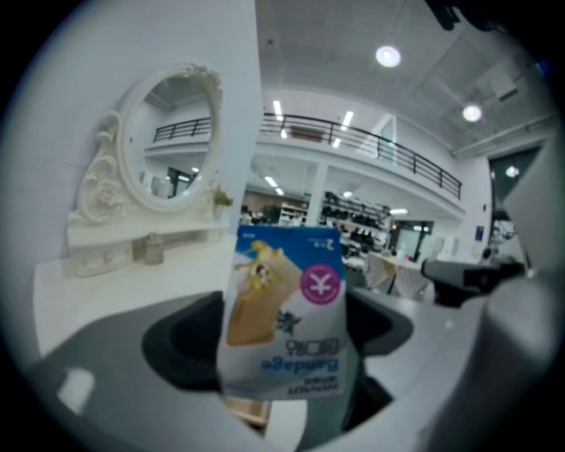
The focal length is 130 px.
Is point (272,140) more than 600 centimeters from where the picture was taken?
No

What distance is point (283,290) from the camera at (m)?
0.079 meters

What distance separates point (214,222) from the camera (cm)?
73.1 centimeters

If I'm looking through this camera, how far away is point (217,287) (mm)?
326 millimeters

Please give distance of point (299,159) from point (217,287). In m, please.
3.129 meters

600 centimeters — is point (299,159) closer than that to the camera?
Yes

